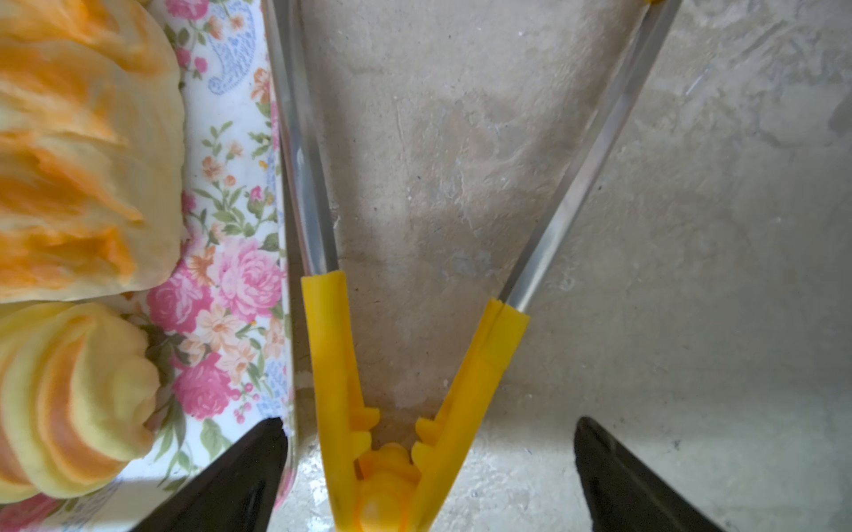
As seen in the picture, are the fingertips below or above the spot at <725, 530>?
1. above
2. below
1
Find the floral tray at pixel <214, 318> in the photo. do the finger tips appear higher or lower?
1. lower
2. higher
1
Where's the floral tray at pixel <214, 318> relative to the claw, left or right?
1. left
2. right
1
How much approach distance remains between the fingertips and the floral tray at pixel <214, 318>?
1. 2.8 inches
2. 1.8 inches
2
